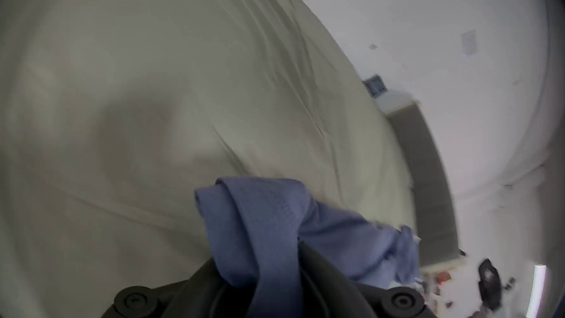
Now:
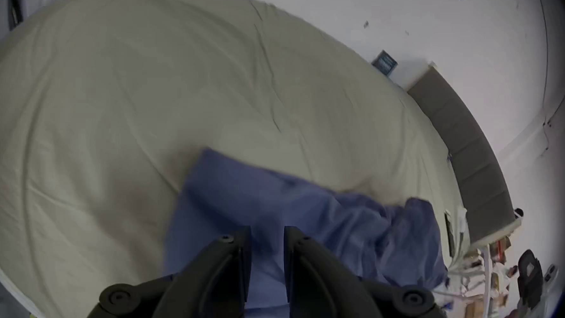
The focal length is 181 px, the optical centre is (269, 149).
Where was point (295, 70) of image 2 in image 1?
[324, 74]
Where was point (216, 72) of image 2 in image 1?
[270, 52]
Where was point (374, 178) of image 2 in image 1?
[366, 193]
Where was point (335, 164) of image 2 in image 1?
[347, 175]
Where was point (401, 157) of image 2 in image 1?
[381, 178]
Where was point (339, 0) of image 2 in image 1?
[360, 16]
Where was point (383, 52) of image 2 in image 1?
[377, 76]
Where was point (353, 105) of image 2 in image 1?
[357, 122]
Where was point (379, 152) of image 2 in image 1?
[370, 170]
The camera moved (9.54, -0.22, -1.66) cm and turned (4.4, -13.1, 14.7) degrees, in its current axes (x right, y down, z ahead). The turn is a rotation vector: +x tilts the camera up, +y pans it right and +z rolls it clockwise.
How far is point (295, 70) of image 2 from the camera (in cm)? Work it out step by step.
Match in image 1: (324, 74)
Lens distortion: too large to triangulate
Depth by eye: about 34.1 cm
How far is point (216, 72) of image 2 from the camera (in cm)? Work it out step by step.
Match in image 1: (270, 52)
Lens distortion: too large to triangulate
Depth by eye: about 23.6 cm
